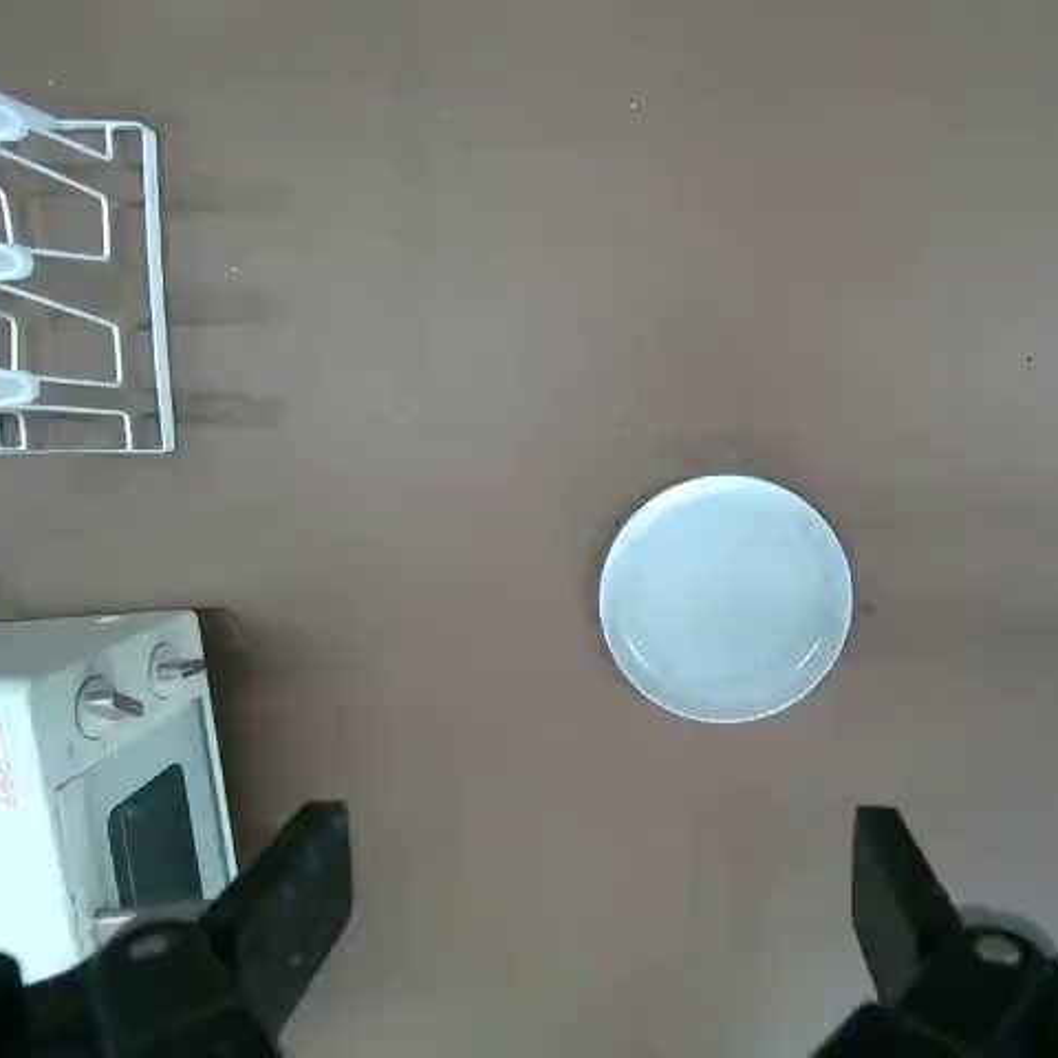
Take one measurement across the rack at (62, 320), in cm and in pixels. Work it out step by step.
Real span ≈ 23.4 cm
Edges: (59, 120), (59, 450)
Span in the image = 450 - 120 = 330 px
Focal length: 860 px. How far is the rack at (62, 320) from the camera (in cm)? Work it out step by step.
Distance = focal length * real span / span in the image = 860 * 23.4 / 330 = 61.0 cm
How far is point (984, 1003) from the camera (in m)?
0.086
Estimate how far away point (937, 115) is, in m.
0.600
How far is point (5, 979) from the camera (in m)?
0.091
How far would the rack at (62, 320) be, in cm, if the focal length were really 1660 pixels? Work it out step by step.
Distance = focal length * real span / span in the image = 1660 * 23.4 / 330 = 117.7 cm
